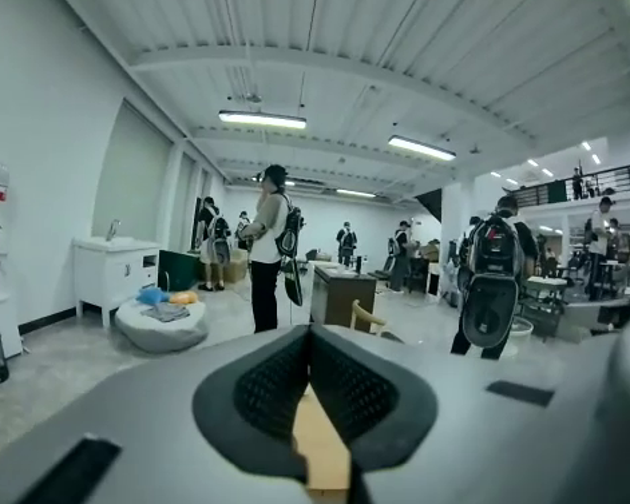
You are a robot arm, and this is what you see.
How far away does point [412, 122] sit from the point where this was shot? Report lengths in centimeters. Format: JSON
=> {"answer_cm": 243}
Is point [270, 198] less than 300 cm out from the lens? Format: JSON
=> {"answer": true}
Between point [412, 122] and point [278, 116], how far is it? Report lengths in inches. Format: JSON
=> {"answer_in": 76}
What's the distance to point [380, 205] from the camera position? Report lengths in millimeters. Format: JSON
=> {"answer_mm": 5739}
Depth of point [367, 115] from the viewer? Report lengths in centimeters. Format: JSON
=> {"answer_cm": 246}
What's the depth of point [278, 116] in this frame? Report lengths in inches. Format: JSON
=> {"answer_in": 87}
